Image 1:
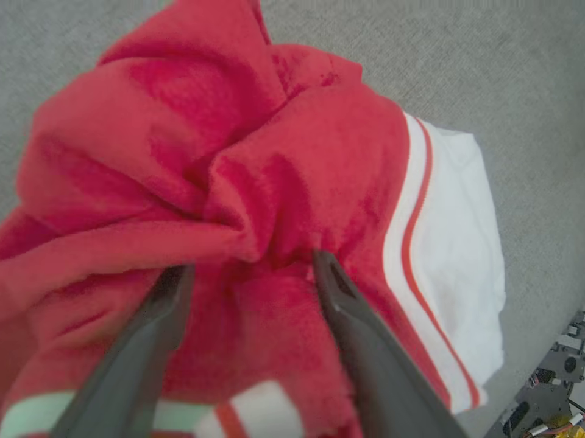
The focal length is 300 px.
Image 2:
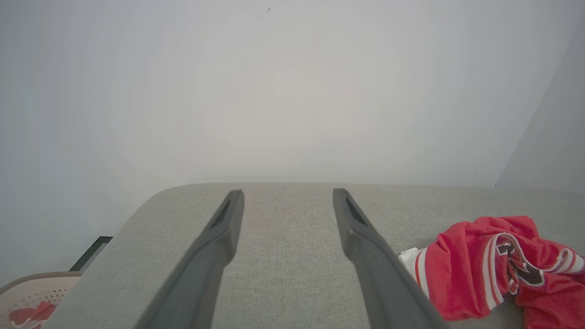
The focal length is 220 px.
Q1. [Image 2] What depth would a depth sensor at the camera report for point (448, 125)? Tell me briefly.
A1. Point (448, 125) has a depth from the camera of 23.6 inches.

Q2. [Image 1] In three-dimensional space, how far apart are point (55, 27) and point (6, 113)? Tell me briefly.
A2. A string stretched from point (55, 27) to point (6, 113) would measure 1.7 inches.

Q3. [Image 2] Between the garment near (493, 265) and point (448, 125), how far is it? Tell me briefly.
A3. Taking depth into account, point (448, 125) and the garment near (493, 265) are 19.0 inches apart.

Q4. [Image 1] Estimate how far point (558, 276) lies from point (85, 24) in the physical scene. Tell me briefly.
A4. Point (85, 24) and point (558, 276) are 11.2 inches apart.

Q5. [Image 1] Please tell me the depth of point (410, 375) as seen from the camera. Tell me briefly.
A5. The range from the camera to point (410, 375) is 2.4 inches.

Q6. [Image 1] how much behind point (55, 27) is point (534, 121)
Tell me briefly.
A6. With point (55, 27) set to zero depth, point (534, 121) sits at 2.4 inches.

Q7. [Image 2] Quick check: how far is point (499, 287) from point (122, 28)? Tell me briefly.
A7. From point (499, 287) to point (122, 28) it is 28.5 inches.

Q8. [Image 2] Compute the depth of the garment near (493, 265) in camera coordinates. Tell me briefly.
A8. In camera coordinates, the garment near (493, 265) has a depth of 8.7 inches.

